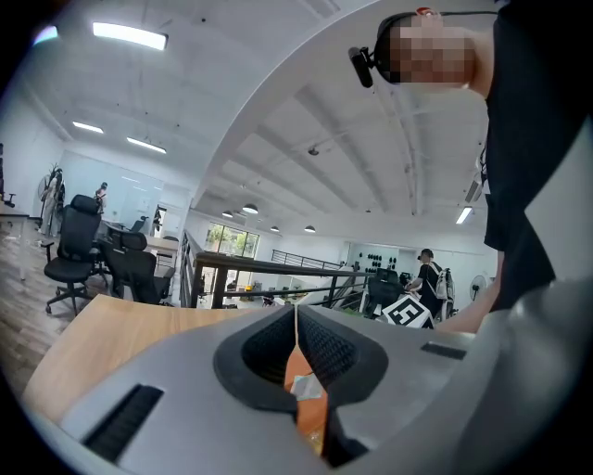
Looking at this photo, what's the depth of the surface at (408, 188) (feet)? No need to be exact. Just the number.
10
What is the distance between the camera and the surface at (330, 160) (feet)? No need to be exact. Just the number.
12
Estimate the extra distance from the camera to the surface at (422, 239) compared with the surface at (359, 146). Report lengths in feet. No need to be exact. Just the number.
5
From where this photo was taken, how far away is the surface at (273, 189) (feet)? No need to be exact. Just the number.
18
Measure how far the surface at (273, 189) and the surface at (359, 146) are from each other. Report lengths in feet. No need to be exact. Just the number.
12
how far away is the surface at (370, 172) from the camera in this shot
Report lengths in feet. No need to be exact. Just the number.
12
